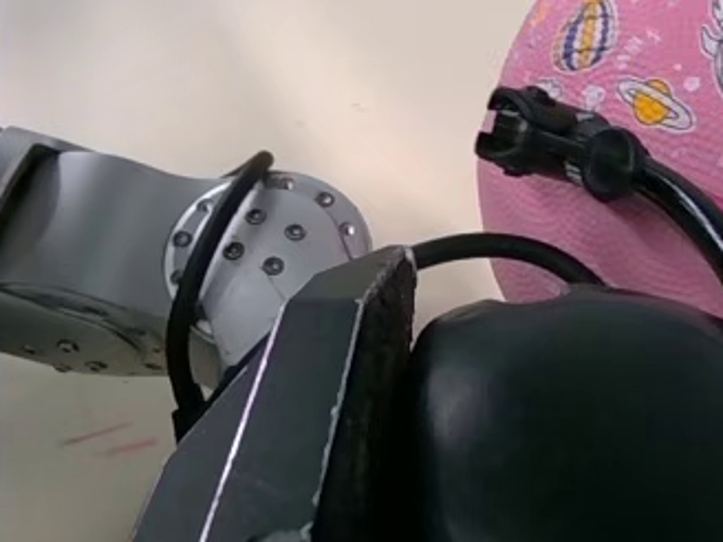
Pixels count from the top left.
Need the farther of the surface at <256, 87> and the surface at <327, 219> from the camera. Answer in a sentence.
Checking the surface at <256, 87> against the surface at <327, 219>, the farther from the camera turns out to be the surface at <256, 87>.
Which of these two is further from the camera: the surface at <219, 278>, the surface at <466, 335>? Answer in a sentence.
Looking at the surface at <219, 278> and the surface at <466, 335>, the one further back is the surface at <219, 278>.
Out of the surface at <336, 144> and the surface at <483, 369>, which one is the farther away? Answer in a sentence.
Between the surface at <336, 144> and the surface at <483, 369>, the more distant from the lens is the surface at <336, 144>.
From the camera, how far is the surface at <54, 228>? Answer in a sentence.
Along the camera's viewing axis, the surface at <54, 228> is 251 millimeters out.
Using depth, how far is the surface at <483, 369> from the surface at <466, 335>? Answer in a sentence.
The surface at <483, 369> and the surface at <466, 335> are 7 millimeters apart.
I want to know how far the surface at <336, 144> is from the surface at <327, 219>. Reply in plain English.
Straight-line distance, the surface at <336, 144> to the surface at <327, 219>: 178 millimeters.
